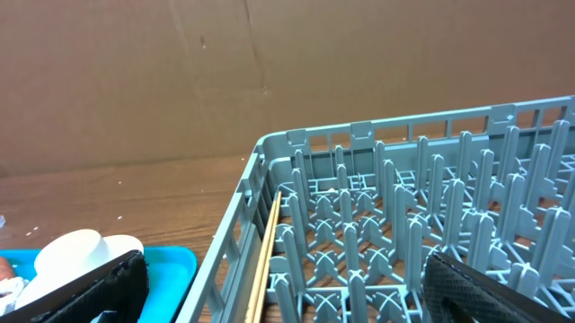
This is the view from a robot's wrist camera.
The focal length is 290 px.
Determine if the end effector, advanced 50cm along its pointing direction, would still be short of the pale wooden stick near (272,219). nope
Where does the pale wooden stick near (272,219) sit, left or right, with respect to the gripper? left
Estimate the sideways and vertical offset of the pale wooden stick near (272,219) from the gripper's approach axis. 1.7cm to the left, 15.0cm down
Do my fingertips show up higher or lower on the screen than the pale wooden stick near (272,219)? lower
